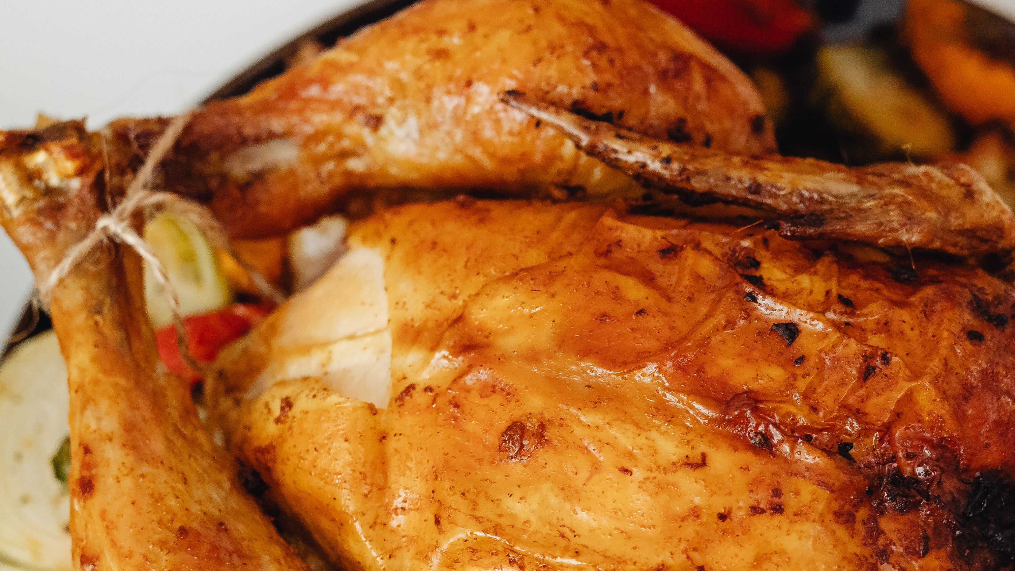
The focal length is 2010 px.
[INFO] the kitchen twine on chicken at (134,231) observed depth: 34.8 centimeters
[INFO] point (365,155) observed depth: 36.7 centimeters
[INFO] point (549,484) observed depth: 32.5 centimeters
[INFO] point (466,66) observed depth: 35.8 centimeters
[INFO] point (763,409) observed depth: 32.7 centimeters
